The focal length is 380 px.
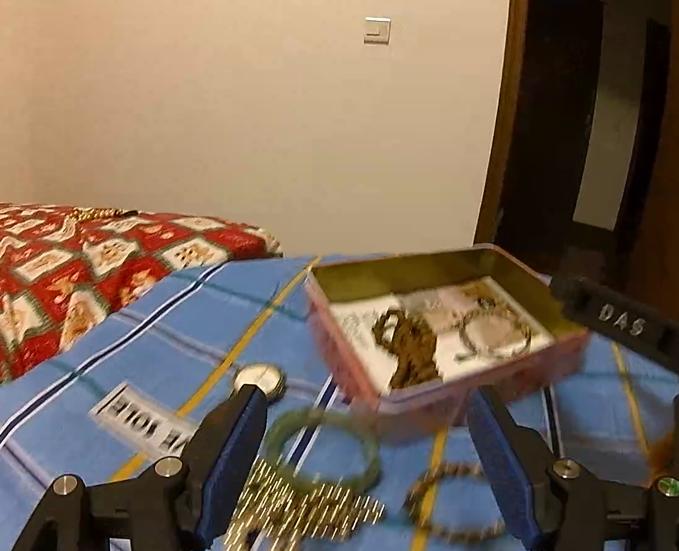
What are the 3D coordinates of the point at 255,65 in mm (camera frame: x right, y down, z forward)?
(-328, -795, 1261)

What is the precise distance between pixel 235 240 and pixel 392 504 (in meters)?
0.449

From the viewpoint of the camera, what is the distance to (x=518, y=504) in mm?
67

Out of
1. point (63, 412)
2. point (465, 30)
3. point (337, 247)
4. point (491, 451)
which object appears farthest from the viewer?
point (337, 247)

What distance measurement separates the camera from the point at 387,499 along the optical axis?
7.10 inches

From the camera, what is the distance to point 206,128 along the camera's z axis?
1401mm

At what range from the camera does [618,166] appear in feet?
7.985

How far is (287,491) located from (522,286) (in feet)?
0.942

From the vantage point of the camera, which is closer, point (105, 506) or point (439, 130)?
point (105, 506)

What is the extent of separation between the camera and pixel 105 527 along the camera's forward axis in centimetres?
6.1

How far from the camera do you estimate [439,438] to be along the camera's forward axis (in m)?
0.222

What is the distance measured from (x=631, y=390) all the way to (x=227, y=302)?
1.198 feet

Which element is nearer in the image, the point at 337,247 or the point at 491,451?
the point at 491,451

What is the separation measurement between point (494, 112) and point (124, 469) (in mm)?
1379

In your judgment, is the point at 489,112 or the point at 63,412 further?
the point at 489,112

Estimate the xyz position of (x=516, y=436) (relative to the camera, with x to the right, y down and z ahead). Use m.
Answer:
(0.045, 0.041, 0.084)

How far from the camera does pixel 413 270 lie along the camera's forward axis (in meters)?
0.357

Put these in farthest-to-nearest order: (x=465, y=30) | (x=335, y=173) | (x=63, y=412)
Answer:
(x=335, y=173) > (x=465, y=30) > (x=63, y=412)

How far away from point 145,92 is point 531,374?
1.741 metres

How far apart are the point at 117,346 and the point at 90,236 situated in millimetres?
326

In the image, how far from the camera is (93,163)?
156.6cm

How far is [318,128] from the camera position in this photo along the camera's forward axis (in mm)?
1327

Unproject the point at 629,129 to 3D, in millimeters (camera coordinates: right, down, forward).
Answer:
(2327, -1237, 2269)
